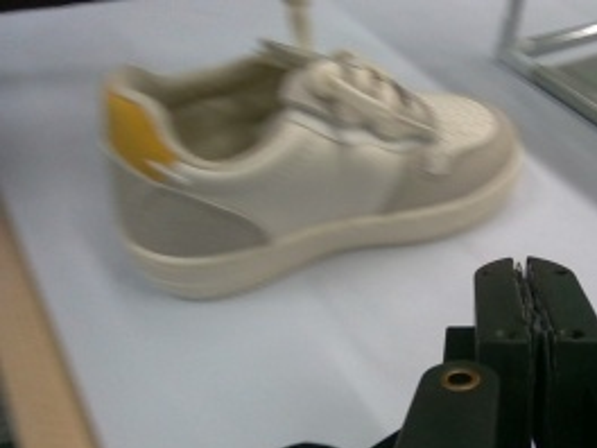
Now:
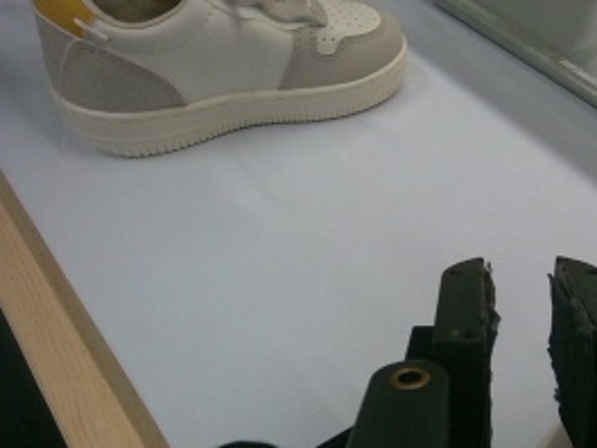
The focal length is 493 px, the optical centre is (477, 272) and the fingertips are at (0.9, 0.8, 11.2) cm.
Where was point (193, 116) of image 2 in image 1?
[277, 253]
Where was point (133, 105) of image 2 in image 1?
[211, 248]
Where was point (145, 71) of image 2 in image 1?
[228, 213]
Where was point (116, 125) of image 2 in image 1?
[191, 270]
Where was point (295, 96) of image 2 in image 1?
[395, 221]
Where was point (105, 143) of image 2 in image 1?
[177, 288]
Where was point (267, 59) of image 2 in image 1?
[370, 185]
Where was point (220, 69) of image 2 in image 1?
[315, 200]
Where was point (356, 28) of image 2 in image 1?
[468, 137]
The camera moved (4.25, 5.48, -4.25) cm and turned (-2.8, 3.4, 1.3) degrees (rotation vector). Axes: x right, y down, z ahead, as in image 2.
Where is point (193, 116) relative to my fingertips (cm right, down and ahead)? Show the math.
Match in image 1: (277, 253)
Lens distortion: small
Corrected for the turn = (277, 253) rotated by (2.8, -3.4, -1.3) degrees = (241, 233)
Parallax in y = 233 - 116 = 117 px
Pixels from centre = 233 - 272 = -39 px
Depth = (focal length * move down - pixels from centre * move ahead) / parallax = (493 * 5.48 - (-39) * (-4.25)) / 117 = (2701.64 - 165.75) / 117 = 2535.89 / 117 = 21.7 cm
Right of the camera ~ -12.7 cm
Down from the camera ~ -6.9 cm
From the fingertips = (right, down, depth) - fingertips = (-12.7, -6.9, 21.7) - (0.9, 0.8, 11.2) = (-13.6, -7.7, 10.5) cm
Between the fingers? no
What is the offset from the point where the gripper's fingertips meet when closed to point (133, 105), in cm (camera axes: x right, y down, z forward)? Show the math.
Match in image 1: (211, 248)
Lens distortion: small
Corrected for the turn = (211, 248) rotated by (2.8, -3.4, -1.3) degrees = (170, 229)
Parallax in y = 229 - 105 = 124 px
Pixels from centre = 229 - 272 = -43 px
Depth = (focal length * move down - pixels from centre * move ahead) / parallax = (493 * 5.48 - (-43) * (-4.25)) / 124 = (2701.64 - 182.75) / 124 = 2518.89 / 124 = 20.3 cm
Right of the camera ~ -14.3 cm
Down from the camera ~ -7.0 cm
From the fingertips = (right, down, depth) - fingertips = (-14.3, -7.0, 20.3) - (0.9, 0.8, 11.2) = (-15.2, -7.8, 9.1) cm
Between the fingers? no
